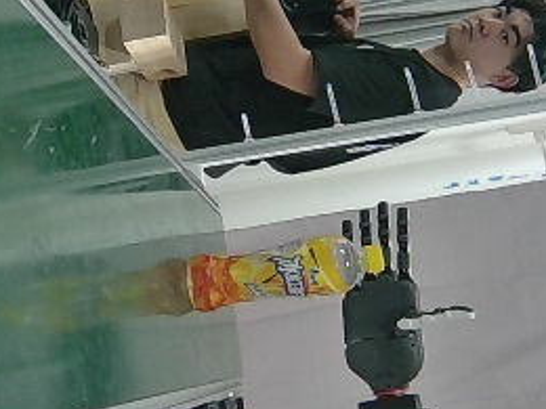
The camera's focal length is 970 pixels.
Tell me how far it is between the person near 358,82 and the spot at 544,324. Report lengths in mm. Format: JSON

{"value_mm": 639}

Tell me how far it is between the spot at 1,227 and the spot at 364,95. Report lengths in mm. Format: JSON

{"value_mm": 1623}

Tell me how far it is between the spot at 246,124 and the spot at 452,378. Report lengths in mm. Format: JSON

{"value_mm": 707}

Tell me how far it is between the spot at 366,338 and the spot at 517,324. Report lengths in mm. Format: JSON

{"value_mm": 427}

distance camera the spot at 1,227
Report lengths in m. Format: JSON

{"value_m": 0.473}

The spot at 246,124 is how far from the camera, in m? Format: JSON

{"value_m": 2.101}

